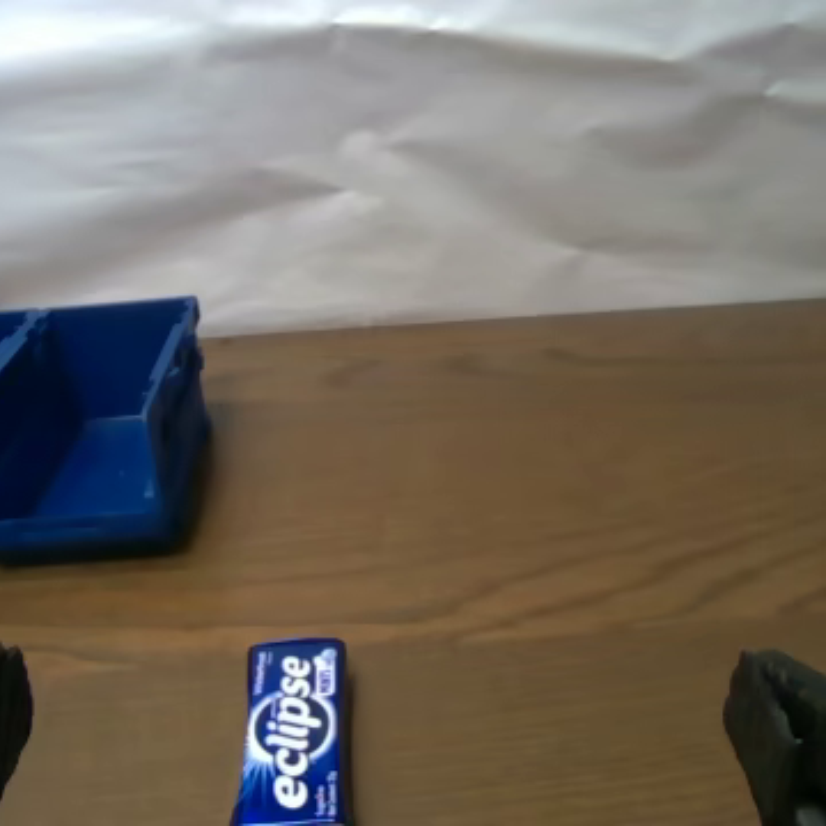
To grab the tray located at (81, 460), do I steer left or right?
left
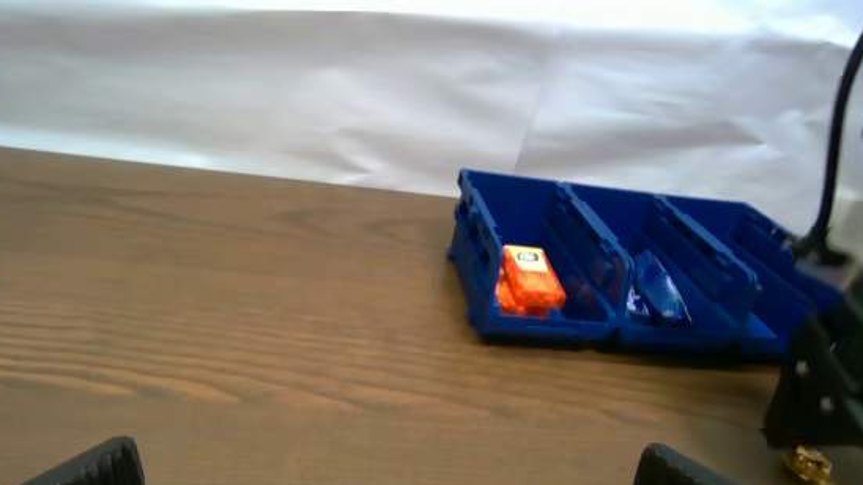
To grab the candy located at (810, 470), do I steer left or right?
right
